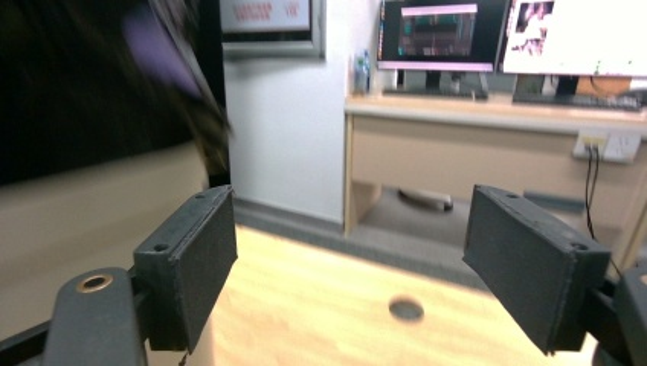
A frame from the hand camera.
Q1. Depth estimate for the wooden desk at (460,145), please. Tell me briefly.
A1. That's 1.39 metres.

